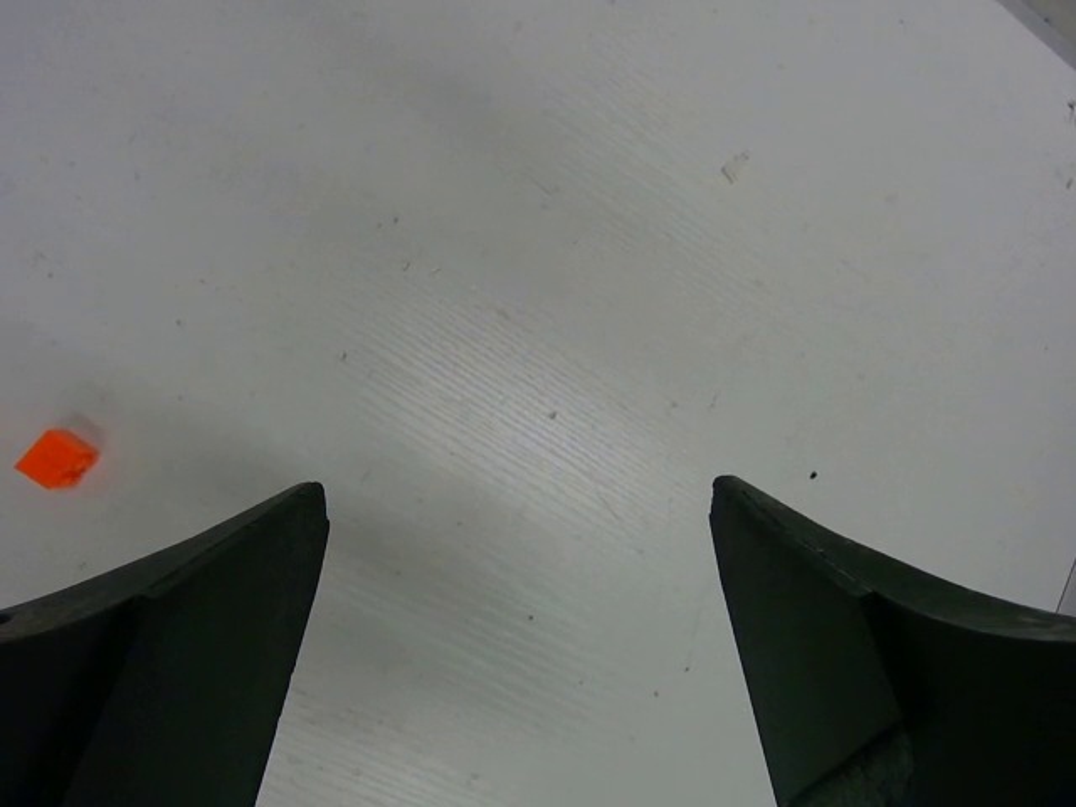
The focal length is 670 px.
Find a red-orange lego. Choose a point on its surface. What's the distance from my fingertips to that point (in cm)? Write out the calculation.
Where the fingertips would meet: at (518, 494), depth ≈ 14.9 cm
Red-orange lego: at (58, 461), depth ≈ 22.0 cm
Ahead = object depth − fingertip depth = 22.0 − 14.9 = 7.1 cm
Right of the fingertips ≈ -15.6 cm
Down from the fingertips ≈ -0.1 cm
Straight-line distance = √(ahead² + right² + down²) = √(7.1² + (-15.6)² + (-0.1)²) = 17.1 cm
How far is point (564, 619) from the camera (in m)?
0.275
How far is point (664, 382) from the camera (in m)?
0.293
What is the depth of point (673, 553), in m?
0.289
